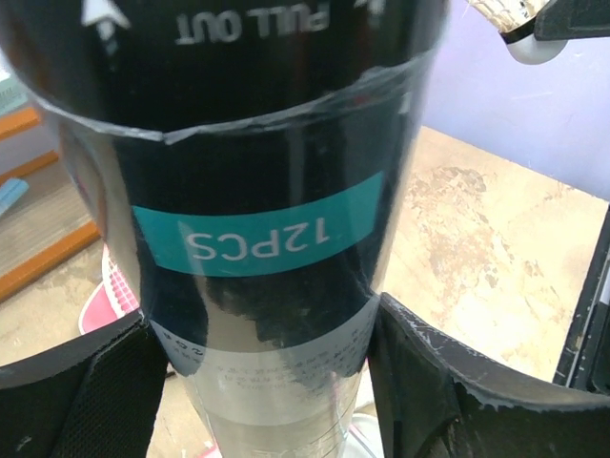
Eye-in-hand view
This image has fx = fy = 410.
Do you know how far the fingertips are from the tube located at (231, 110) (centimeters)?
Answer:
Around 10.5 centimeters
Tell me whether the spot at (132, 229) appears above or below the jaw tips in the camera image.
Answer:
Above
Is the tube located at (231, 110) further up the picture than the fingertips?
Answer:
Yes
